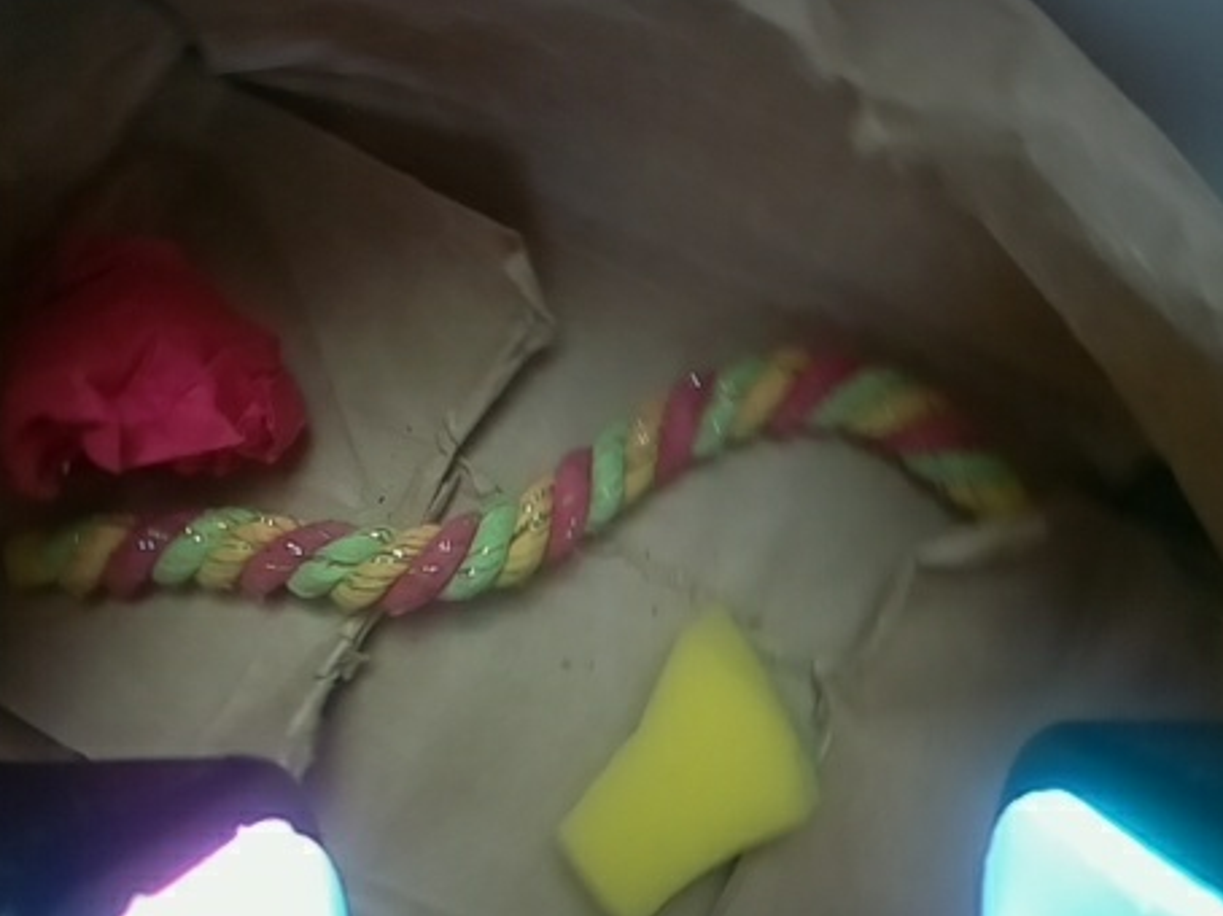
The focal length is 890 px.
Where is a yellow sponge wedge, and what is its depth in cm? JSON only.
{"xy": [693, 769], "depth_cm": 18.4}
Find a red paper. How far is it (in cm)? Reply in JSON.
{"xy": [146, 367], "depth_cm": 16.6}
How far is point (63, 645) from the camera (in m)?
0.199
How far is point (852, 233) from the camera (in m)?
0.198
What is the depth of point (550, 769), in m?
0.213
